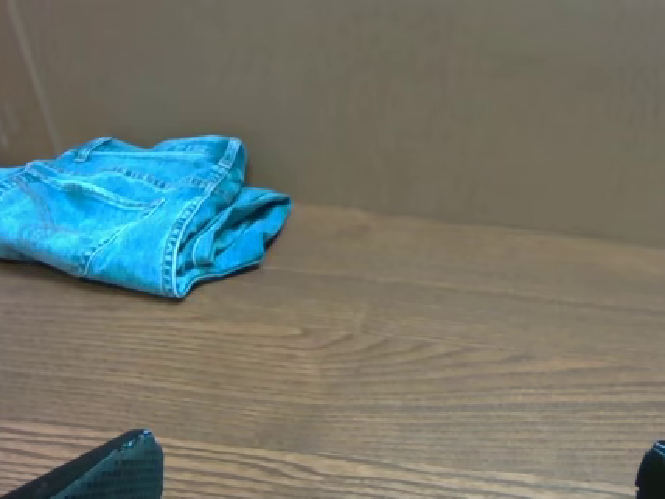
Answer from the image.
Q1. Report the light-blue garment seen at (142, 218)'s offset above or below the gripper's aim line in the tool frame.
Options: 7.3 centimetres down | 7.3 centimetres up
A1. 7.3 centimetres down

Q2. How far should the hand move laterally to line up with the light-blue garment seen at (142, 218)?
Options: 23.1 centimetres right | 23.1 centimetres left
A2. 23.1 centimetres left

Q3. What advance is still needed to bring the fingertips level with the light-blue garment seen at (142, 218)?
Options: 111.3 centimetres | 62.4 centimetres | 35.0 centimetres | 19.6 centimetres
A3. 35.0 centimetres

